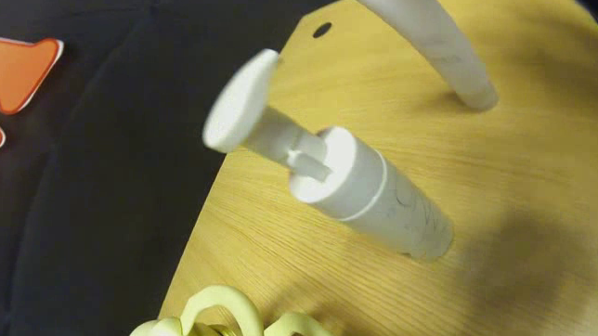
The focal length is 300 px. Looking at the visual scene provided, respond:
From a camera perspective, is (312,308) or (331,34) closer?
(312,308)

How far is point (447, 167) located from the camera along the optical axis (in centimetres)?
23.1

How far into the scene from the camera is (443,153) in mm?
240

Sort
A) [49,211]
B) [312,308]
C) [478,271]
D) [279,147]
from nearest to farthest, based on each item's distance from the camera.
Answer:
1. [279,147]
2. [478,271]
3. [312,308]
4. [49,211]

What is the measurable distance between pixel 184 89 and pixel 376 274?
0.49 m

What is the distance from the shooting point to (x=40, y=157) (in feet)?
1.15

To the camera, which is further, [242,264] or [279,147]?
[242,264]

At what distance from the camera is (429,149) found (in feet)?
0.83

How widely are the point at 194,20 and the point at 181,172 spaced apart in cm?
36.5

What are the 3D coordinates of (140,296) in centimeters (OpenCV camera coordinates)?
(-31.4, 28.0, 47.5)

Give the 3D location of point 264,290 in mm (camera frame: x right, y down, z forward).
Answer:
(-38, 161, 318)

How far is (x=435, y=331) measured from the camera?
16.5 cm

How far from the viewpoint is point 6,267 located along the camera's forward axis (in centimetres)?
29.8

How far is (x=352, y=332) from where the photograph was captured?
21.0 cm

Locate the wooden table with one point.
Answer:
(536, 290)

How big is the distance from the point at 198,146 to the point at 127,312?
0.41m

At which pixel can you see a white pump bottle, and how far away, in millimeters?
(345, 178), 128 millimeters

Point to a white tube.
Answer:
(424, 25)

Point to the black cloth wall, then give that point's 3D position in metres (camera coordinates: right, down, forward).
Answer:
(99, 206), at (-0.345, 0.059, 0.432)

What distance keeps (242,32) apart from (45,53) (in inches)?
15.85

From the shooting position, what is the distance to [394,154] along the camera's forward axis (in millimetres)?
280
